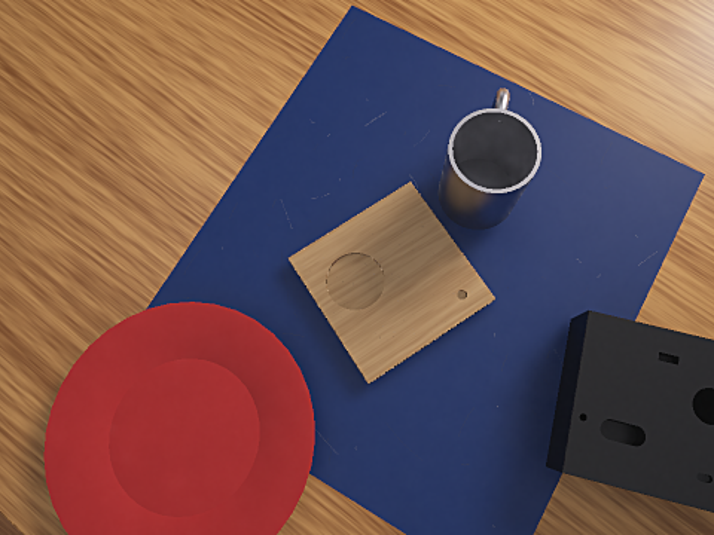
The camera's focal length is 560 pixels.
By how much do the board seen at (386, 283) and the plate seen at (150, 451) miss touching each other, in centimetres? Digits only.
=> 4.0
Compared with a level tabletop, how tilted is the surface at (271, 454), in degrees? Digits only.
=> 19
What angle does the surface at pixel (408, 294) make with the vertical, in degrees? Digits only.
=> 90
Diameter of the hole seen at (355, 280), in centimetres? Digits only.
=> 5.0
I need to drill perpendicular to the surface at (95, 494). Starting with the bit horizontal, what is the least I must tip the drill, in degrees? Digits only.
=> 75
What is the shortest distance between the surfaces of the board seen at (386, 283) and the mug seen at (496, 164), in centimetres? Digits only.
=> 1.1
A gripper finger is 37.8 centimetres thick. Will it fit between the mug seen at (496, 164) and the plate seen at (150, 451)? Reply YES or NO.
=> NO
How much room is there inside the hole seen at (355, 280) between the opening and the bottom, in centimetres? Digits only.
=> 0.5
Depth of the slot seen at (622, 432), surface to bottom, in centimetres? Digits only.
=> 1.6
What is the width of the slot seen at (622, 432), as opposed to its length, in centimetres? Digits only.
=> 1.5
